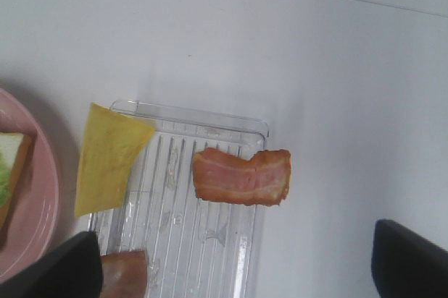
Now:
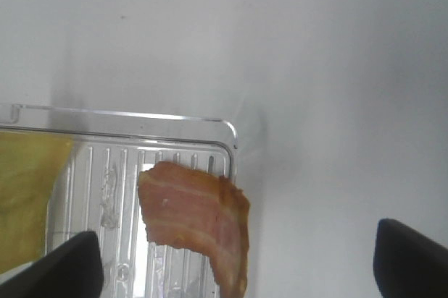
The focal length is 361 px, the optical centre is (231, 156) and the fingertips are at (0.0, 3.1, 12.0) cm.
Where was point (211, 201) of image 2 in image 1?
[241, 173]
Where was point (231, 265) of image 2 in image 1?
[274, 189]
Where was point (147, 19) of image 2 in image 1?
[205, 57]
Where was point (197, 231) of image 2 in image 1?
[231, 192]
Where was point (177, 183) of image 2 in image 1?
[218, 162]
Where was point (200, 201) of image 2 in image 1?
[233, 173]
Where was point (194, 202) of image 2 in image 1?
[229, 174]
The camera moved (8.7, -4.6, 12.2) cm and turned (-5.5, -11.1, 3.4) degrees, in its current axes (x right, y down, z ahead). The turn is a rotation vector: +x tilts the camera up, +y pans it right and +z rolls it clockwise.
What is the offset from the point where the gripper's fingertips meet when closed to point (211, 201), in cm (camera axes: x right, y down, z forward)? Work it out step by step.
Same point in image 1: (241, 173)
Lens distortion: small
Without the rotation = (241, 173) rotated by (5.5, 11.1, -3.4) degrees = (312, 135)
Parallax in x = 312 - 211 = 101 px
Pixels from centre = 312 - 231 = 81 px
Depth = (focal length · move right - pixels from centre · move ahead) / parallax = (361 · 8.7 - 81 · 12.2) / 101 = (3140.7 - 988.2) / 101 = 2152.5 / 101 = 21.3 cm
Right of the camera = (x - centre x) · depth / focal length = (211 - 231) · 21.3 / 361 = -1.2 cm
Down from the camera = (y - centre y) · depth / focal length = (201 - 156) · 21.3 / 361 = 2.7 cm
From the fingertips = (right, down, depth) - fingertips = (-1.2, 2.7, 21.3) - (0.0, 3.1, 12.0) = (-1.2, -0.4, 9.3) cm
If I closed now, would that point be between the fingertips? no
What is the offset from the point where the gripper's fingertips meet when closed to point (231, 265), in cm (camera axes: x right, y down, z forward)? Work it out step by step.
Same point in image 1: (274, 189)
Lens distortion: small
Without the rotation = (274, 189) rotated by (5.5, 11.1, -3.4) degrees = (348, 150)
Parallax in x = 348 - 231 = 117 px
Pixels from centre = 348 - 231 = 117 px
Depth = (focal length · move right - pixels from centre · move ahead) / parallax = (361 · 8.7 - 117 · 12.2) / 117 = (3140.7 - 1427.4) / 117 = 1713.3 / 117 = 14.6 cm
Right of the camera = (x - centre x) · depth / focal length = (231 - 231) · 14.6 / 361 = 0.0 cm
Down from the camera = (y - centre y) · depth / focal length = (265 - 156) · 14.6 / 361 = 4.4 cm
From the fingertips = (right, down, depth) - fingertips = (0.0, 4.4, 14.6) - (0.0, 3.1, 12.0) = (0.0, 1.3, 2.6) cm
If I closed now, would that point be between the fingertips? no
